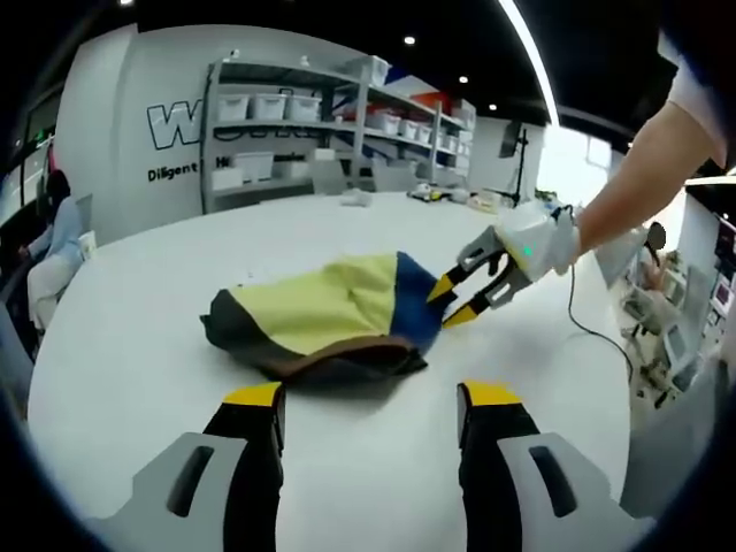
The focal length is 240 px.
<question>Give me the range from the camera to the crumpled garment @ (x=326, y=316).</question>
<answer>around 26.4 centimetres</answer>
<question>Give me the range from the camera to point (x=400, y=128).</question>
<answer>around 277.4 centimetres</answer>
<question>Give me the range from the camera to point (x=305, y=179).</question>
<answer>around 209.8 centimetres</answer>
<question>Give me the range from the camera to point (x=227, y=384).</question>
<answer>around 19.4 centimetres</answer>
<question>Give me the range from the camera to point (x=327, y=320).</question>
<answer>around 26.3 centimetres</answer>
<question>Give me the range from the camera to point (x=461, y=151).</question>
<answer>around 415.5 centimetres</answer>
